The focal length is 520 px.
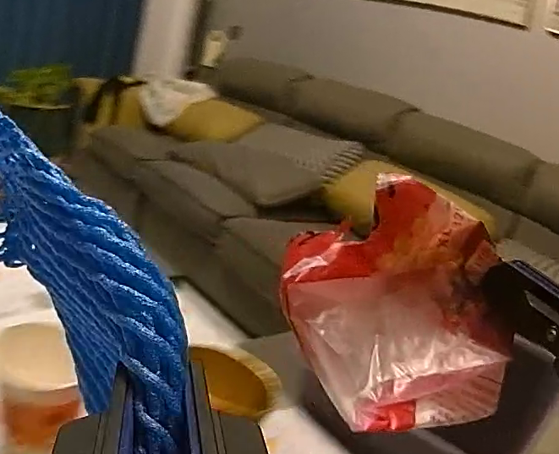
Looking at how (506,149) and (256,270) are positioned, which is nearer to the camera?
(256,270)

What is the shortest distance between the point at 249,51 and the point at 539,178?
2057mm

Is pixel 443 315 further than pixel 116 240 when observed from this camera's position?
Yes

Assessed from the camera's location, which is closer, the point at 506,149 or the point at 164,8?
the point at 506,149

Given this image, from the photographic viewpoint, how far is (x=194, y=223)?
1.87m

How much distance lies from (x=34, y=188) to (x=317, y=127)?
244.2 centimetres

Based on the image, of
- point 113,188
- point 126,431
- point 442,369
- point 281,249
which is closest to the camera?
point 126,431

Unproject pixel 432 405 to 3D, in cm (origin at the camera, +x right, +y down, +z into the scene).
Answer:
(5.6, 6.1, 16.8)

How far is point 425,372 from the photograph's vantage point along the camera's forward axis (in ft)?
0.57

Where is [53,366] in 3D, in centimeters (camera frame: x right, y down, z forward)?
(-13.8, 8.7, 28.9)

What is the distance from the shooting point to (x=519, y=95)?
1.95 m

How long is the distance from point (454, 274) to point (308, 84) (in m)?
2.52

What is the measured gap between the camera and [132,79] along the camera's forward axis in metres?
2.87

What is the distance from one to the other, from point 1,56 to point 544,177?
9.868ft

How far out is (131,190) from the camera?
2.27 m

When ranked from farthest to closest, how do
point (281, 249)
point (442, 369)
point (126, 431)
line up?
point (281, 249) → point (442, 369) → point (126, 431)

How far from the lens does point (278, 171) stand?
208.0cm

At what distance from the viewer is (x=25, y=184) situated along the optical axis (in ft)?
0.43

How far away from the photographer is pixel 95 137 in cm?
253.4

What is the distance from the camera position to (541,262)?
1515 mm

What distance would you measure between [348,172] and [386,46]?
2.591 feet

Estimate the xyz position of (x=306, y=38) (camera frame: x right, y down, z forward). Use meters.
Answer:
(0.189, -1.066, 2.809)

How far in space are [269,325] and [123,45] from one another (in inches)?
99.44
